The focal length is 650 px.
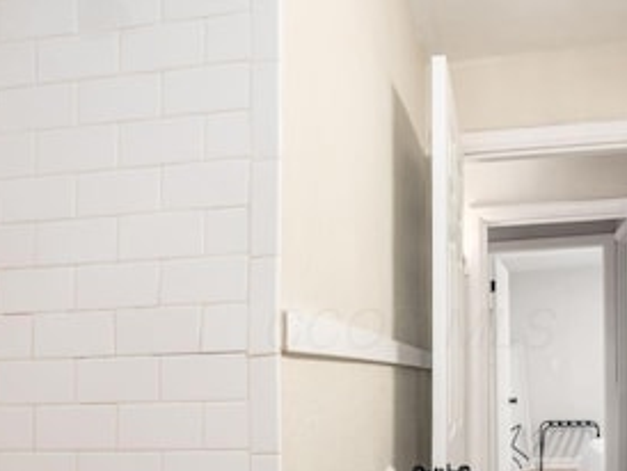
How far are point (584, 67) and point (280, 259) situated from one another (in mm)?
1982

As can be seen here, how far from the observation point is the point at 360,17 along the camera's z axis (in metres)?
1.66

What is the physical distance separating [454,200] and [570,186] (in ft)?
5.82

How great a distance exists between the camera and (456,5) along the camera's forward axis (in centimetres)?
235

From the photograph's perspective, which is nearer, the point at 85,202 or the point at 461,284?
the point at 85,202

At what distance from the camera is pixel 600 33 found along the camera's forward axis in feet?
7.99

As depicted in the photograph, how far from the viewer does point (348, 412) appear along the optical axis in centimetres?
135

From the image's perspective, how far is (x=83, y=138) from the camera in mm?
1176

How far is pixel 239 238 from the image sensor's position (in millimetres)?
1063

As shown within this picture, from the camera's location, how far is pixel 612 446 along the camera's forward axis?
4.28 m

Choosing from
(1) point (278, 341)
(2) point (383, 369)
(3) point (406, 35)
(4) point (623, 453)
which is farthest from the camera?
(4) point (623, 453)

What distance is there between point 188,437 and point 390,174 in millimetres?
1097

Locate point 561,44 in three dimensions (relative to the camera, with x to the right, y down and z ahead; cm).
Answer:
(98, -73, 253)

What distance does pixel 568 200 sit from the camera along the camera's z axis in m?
3.54

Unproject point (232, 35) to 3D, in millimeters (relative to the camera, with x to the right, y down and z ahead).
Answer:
(-118, -309, 1121)

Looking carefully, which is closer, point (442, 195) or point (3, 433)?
point (3, 433)

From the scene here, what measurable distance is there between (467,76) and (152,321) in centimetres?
201

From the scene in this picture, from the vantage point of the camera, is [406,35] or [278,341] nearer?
[278,341]

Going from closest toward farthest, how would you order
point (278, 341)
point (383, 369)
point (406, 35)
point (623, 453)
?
point (278, 341)
point (383, 369)
point (406, 35)
point (623, 453)

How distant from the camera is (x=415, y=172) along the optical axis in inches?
90.2

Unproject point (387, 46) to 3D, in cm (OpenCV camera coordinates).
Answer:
(23, -54, 199)

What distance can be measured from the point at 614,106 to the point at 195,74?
191 centimetres

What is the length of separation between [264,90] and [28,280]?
1.67ft
